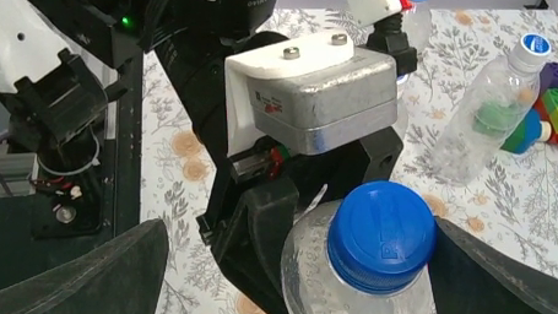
When resizing the outline of the bottle near column 502, row 95 to match the blue cap near column 382, row 231, would a scale factor above 1 be an error?
Answer:
yes
If a curtain were drawn across the photo starting from the left edge, would the bottle near column 502, row 95 be hidden before the centre is?
Answer:
no
With two side-by-side cameras at this spot, which would have the smaller pixel offset between views: the bottle near column 502, row 95 or the blue cap near column 382, row 231?
Answer:
the bottle
If an ultrasonic sensor beside the lens pinged both, which echo would return last: the bottle near column 502, row 95 or the blue cap near column 382, row 231?
Answer:
the bottle
Suppose a life-size photo of the bottle near column 502, row 95 is scaled to the real-world size of the blue cap near column 382, row 231. Does it get enlarged?
Answer:
no
Suppose the bottle near column 502, row 95 leans over sideways onto the blue cap near column 382, row 231. Which side of the bottle near column 502, row 95 should be propped, right or left, camera's view?
Answer:
left
